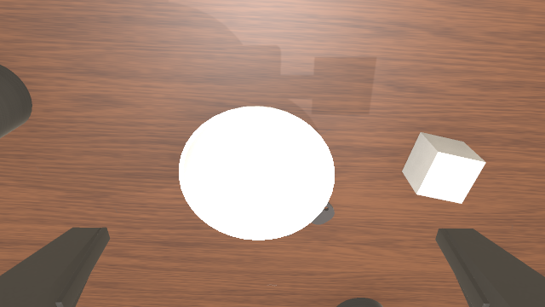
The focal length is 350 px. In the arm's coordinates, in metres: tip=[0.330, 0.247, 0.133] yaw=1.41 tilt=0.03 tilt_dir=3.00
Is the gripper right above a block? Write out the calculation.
Block: at (442, 168)
Where the gripper would land: (273, 79)
Offset right in the picture: about 0.115 m
Offset up in the picture: about -0.051 m
Picture right, in the arm's axes = (cos(yaw), sin(yaw)) = (cos(1.41), sin(1.41)) = (0.160, 0.987)
Picture up, in the arm's axes = (-sin(yaw), cos(yaw)) = (-0.987, 0.160)
Move = offset right * picture right + offset up * picture up = 0.115 * (0.160, 0.987) + (-0.051) * (-0.987, 0.160) = (0.069, 0.105) m
Goal = tip + move = (0.330, 0.247) + (0.069, 0.105) = (0.399, 0.352) m
Length of the move = sqrt(0.069^2 + 0.105^2) = 0.126 m
Lined up (within 0.02 m)? 0.126 >= 0.02, so no
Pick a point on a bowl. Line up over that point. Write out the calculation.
Bowl: at (256, 173)
Where the gripper would land: (273, 79)
Offset right in the picture: about -0.012 m
Offset up in the picture: about -0.074 m
Picture right, in the arm's axes = (cos(yaw), sin(yaw)) = (cos(1.41), sin(1.41)) = (0.160, 0.987)
Picture up, in the arm's axes = (-sin(yaw), cos(yaw)) = (-0.987, 0.160)
Move = offset right * picture right + offset up * picture up = -0.012 * (0.160, 0.987) + (-0.074) * (-0.987, 0.160) = (0.071, -0.024) m
Goal = tip + move = (0.330, 0.247) + (0.071, -0.024) = (0.401, 0.223) m
Length of the move = sqrt(0.071^2 + (-0.024)^2) = 0.075 m
Lined up already (within 0.02 m)? 0.075 >= 0.02, so no
